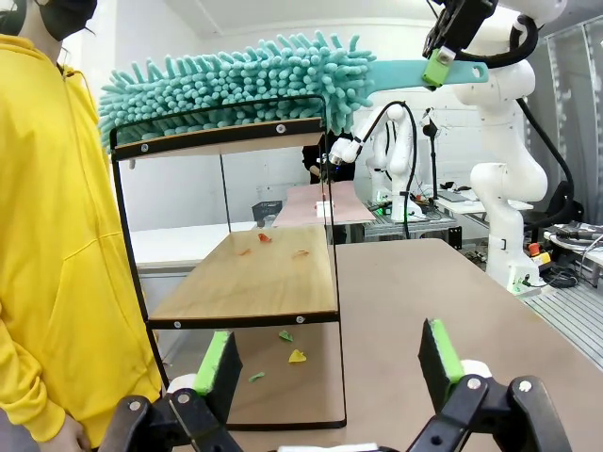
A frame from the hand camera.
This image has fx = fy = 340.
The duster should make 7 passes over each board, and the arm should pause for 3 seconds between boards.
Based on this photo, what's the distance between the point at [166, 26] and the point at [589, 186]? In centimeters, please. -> ~425.7 cm
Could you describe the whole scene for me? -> A robot arm holds a fluffy teal duster over the top of a small shelf with wooden boards and a black frame, which has colourful scraps on its lower levels. A person in a yellow hoodie stands on the left, and the open jaws of a gripper show at the bottom. More white robot arms and worktables fill the bright room behind.
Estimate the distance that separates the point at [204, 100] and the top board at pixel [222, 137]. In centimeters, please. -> ~3.7 cm
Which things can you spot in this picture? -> Teal duster, shelf, colourful scraps, robot arms, gripper jaws, tables, people
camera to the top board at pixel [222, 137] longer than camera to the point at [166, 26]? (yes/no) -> no
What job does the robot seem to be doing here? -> Dusting or cleaning a small shelf
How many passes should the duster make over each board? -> It should make 7 passes over each board.
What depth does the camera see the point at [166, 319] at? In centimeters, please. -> ~32.8 cm
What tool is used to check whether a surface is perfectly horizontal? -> A spirit level
